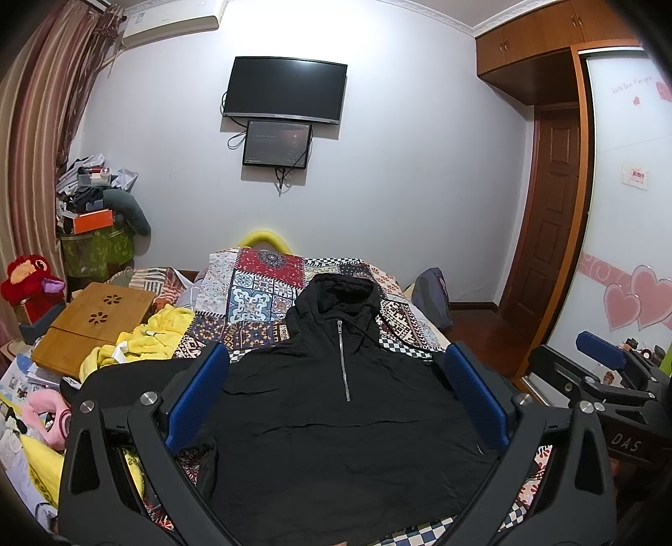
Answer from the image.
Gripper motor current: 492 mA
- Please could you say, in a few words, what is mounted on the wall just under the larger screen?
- A smaller dark screen
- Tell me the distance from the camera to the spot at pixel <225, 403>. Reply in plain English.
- I'd estimate 371 mm.
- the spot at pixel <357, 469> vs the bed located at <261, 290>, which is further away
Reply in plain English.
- The bed located at <261, 290> lies farther out.
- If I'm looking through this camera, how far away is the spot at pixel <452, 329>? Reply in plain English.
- About 1791 mm from the camera.
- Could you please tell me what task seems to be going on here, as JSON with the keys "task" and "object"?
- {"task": "handling or folding a garment laid out flat", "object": "black hooded garment"}
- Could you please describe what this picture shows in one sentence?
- A black hooded garment with a front zipper is spread out on a patchwork-covered bed in a cluttered bedroom, with dark gripper arms with blue pads in the foreground.
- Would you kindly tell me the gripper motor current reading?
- The gripper motor current is 492 mA.
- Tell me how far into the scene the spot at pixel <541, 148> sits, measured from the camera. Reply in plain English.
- It's about 1485 mm away.
